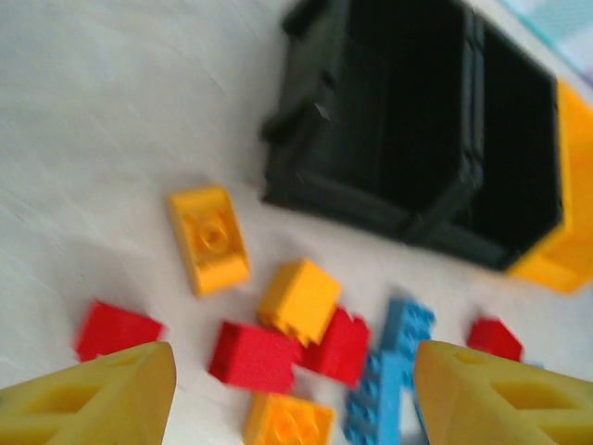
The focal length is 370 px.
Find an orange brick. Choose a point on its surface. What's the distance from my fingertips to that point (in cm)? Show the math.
Where the fingertips would meet: pixel (294, 361), depth ≈ 9.3 cm
Orange brick: pixel (289, 422), depth ≈ 20.8 cm
Ahead = object depth − fingertip depth = 20.8 − 9.3 = 11.5 cm
Right of the fingertips ≈ -0.2 cm
Down from the fingertips ≈ 7.9 cm
Total distance = √(ahead² + right² + down²) = √(11.5² + (-0.2)² + 7.9²) = 14.0 cm
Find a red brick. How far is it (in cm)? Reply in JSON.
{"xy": [254, 358], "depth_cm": 19.3}
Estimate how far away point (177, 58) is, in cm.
22.9
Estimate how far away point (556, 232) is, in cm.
29.0
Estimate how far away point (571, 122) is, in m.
0.394
